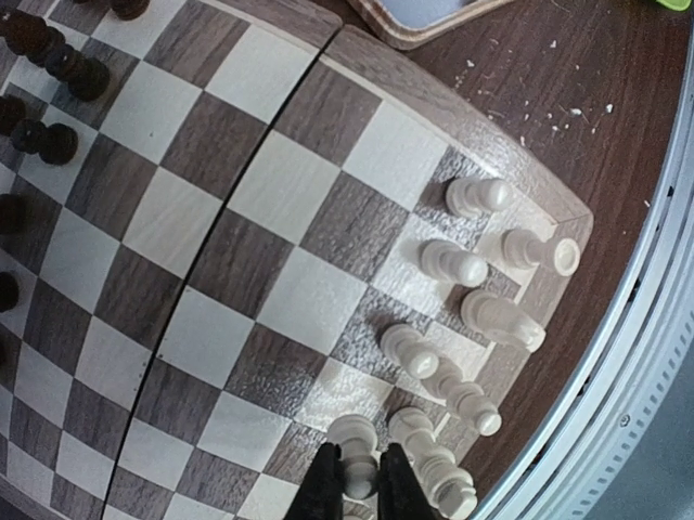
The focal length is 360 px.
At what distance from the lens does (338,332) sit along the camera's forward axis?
5.18 inches

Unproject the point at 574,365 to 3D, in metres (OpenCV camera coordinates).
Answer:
(0.133, 0.058, 0.191)

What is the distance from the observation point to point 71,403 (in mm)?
114

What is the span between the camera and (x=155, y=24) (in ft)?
0.332

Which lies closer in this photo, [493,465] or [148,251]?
[148,251]

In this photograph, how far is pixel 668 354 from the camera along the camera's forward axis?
209 millimetres

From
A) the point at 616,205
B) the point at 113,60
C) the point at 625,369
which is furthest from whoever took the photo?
the point at 625,369

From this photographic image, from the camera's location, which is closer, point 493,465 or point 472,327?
point 472,327

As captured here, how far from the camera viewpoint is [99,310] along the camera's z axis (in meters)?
0.113

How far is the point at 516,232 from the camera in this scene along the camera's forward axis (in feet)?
0.450

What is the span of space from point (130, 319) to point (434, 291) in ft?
0.376

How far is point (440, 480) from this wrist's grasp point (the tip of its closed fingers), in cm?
2.9

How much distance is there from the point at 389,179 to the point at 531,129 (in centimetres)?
9.5

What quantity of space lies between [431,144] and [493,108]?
59 mm

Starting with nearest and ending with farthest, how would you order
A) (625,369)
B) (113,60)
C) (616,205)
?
1. (113,60)
2. (616,205)
3. (625,369)

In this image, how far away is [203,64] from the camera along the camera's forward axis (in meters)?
0.108

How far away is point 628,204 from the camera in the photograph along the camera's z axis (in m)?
0.184

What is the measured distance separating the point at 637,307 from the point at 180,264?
263mm

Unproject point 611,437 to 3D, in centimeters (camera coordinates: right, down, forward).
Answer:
(18.8, 12.3, 20.7)

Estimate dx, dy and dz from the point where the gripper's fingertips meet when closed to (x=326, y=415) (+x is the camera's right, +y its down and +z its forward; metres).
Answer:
(-0.013, 0.004, 0.043)

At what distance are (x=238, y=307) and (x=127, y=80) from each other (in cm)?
9.4

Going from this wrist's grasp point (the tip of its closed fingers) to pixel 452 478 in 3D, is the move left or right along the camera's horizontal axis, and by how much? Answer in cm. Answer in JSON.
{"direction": "right", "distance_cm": 2.9}

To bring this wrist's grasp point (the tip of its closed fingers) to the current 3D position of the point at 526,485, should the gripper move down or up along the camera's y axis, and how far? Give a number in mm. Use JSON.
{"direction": "down", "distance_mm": 92}

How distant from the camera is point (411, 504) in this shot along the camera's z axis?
63 mm

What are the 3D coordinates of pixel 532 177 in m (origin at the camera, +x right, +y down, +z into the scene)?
(0.074, -0.040, 0.139)

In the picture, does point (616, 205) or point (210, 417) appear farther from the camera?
point (616, 205)

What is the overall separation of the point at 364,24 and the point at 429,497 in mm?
189
